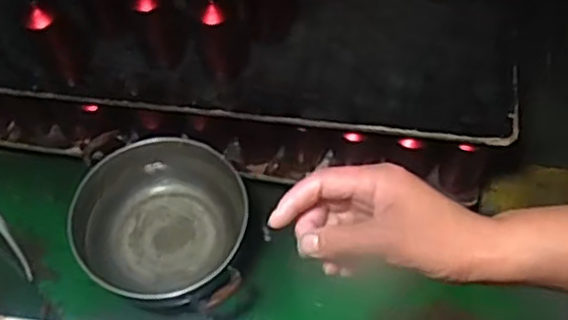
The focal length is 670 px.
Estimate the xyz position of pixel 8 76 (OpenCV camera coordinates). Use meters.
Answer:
(-0.522, -0.158, 1.278)

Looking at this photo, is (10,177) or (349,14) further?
(10,177)

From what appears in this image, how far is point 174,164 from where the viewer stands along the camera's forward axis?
1.361 m

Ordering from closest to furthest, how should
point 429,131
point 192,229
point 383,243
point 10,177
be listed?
point 383,243, point 429,131, point 192,229, point 10,177

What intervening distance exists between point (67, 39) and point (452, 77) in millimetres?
721

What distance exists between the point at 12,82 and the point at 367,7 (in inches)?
28.10

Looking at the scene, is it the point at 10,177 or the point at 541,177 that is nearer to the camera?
the point at 541,177

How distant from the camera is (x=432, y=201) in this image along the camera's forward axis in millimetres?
418

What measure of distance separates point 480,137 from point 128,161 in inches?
26.69

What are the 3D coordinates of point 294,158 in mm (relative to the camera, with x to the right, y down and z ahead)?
(21, -3, 1416)

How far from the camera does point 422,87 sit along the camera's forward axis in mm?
1253

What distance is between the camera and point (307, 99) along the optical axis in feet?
4.161

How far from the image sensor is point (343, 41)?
1.287m

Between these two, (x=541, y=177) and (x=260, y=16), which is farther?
(x=541, y=177)

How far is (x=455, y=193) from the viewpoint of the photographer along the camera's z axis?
4.878ft

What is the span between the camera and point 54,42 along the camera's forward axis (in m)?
1.269

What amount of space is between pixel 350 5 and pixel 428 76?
25.5 centimetres

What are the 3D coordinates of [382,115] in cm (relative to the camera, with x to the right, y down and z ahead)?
(18.5, -8.3, 126.4)

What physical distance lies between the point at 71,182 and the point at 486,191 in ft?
3.400

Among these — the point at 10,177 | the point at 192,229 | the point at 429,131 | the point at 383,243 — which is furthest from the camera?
the point at 10,177

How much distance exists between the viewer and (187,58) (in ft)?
4.179

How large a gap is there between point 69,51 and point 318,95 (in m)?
0.479

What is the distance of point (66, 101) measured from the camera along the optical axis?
4.185 ft
